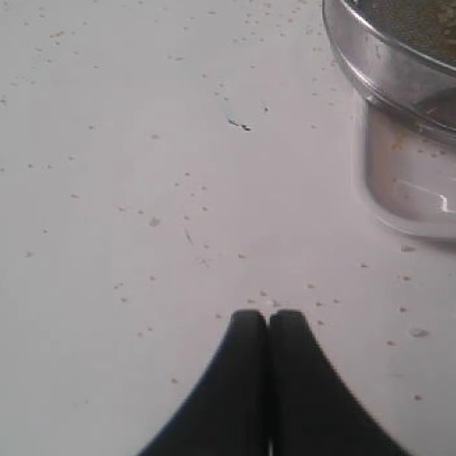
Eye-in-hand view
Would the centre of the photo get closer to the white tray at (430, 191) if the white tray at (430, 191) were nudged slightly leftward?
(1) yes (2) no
1
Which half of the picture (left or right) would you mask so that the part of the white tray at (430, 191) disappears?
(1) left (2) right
2
